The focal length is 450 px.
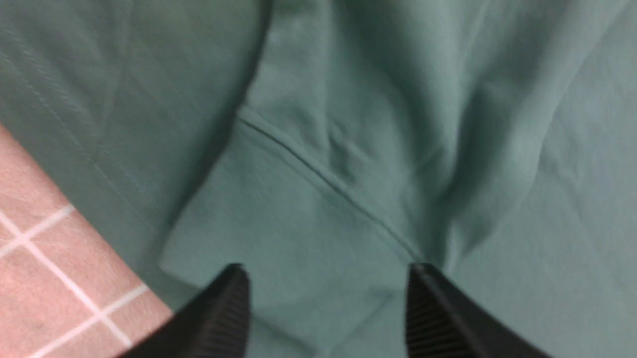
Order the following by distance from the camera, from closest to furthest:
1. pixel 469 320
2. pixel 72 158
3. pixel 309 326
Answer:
pixel 469 320, pixel 72 158, pixel 309 326

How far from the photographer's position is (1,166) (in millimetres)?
143

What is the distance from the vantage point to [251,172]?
0.505 feet

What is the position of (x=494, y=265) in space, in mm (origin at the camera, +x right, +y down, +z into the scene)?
(69, 32, 179)

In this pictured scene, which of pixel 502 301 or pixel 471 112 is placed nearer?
pixel 471 112

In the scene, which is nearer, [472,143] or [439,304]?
[439,304]

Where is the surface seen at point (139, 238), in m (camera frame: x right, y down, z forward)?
(-0.063, 0.019, 0.156)

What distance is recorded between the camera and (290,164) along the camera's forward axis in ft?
0.506

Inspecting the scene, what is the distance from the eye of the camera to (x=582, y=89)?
0.531ft

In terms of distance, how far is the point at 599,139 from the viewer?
16.8 centimetres

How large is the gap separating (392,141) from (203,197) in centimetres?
6.8

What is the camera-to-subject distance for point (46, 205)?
0.149 metres

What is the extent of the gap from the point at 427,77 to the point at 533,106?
0.143 ft

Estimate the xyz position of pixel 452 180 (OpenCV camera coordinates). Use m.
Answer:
(0.048, -0.002, 0.165)

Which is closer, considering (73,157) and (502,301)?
(73,157)

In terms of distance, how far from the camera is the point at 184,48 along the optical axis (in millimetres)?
140

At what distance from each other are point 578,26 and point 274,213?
0.123m

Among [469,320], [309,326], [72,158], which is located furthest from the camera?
[309,326]

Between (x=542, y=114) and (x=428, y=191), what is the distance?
0.049m

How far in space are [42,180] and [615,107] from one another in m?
0.201

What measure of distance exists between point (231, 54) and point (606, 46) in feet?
0.427

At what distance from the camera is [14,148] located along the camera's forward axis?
5.60 inches

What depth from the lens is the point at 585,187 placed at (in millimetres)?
173
